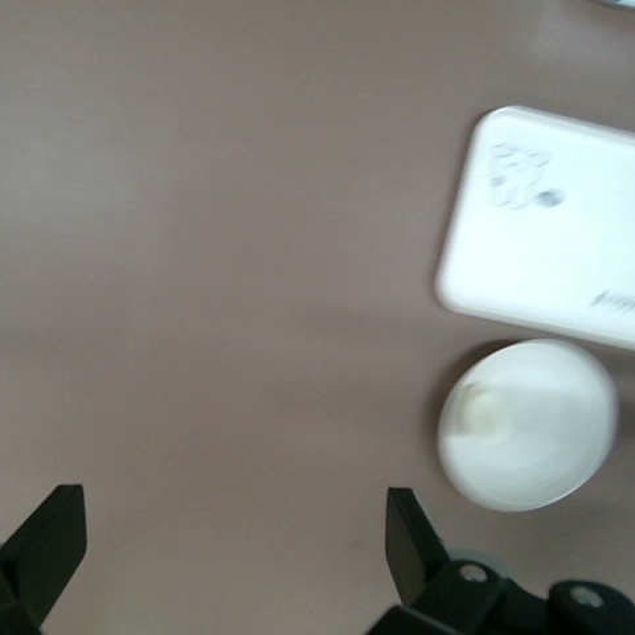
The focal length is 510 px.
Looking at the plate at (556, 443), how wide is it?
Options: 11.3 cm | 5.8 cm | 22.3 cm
22.3 cm
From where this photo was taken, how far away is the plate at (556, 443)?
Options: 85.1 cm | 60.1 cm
60.1 cm
